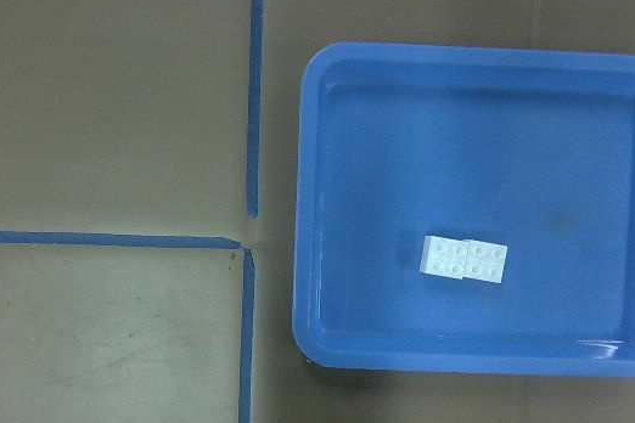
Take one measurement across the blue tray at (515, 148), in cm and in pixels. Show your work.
Real size ≈ 26.5 cm
Edge pixels: (473, 370), (485, 48)
Size in the image = √((485 - 473)² + (370 - 48)²) = 322 px
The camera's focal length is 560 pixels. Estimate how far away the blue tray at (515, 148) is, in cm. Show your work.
Distance from the camera = focal length × real size / size in the image = 560 × 26.5 / 322 = 46.1 cm
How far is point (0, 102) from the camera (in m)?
0.49
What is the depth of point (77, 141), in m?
0.49
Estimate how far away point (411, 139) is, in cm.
49.0
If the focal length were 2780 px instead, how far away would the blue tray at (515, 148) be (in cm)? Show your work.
Distance from the camera = focal length × real size / size in the image = 2780 × 26.5 / 322 = 228.8 cm
